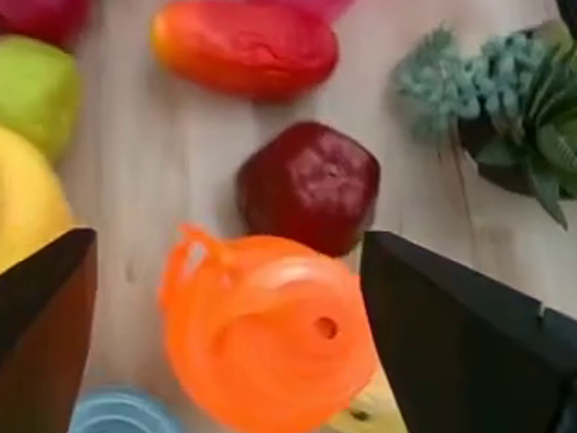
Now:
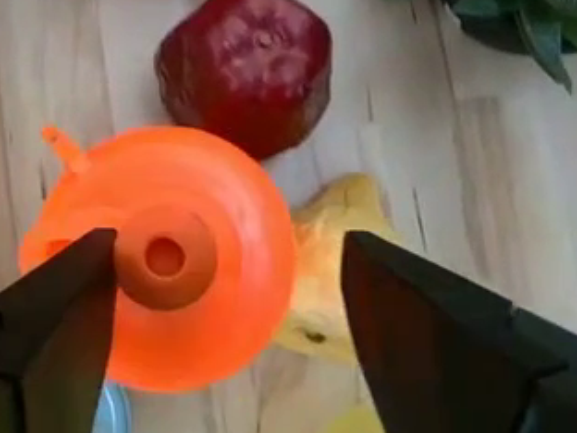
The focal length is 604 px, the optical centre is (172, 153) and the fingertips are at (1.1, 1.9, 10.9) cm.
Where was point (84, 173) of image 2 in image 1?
[229, 266]
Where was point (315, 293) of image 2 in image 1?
[367, 375]
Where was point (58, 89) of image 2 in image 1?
[148, 189]
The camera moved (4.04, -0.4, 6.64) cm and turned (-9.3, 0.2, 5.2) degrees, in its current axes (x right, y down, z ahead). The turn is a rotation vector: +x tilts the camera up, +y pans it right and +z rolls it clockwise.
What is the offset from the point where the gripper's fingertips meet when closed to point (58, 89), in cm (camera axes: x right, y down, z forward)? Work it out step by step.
Same point in image 1: (148, 189)
Lens distortion: small
Without the rotation = (148, 189) rotated by (9.3, -0.2, -5.2) degrees = (145, 93)
Disparity in x = 145 - 58 = 87 px
Pixels from centre = 145 - 172 = -27 px
Depth = (focal length × move right - pixels from centre × move ahead) / disparity = (604 × 4.04 - (-27) × 6.64) / 87 = (2440.16 - (-179.28)) / 87 = 2619.44 / 87 = 30.1 cm
Right of the camera = (x - centre x) × depth / focal length = (58 - 172) × 30.1 / 604 = -5.7 cm
Down from the camera = (y - centre y) × depth / focal length = (89 - 153) × 30.1 / 604 = -3.2 cm
Offset = (right, down, depth) - fingertips = (-5.7, -3.2, 30.1) - (1.1, 1.9, 10.9) = (-6.8, -5.1, 19.2) cm
Between the fingers? no
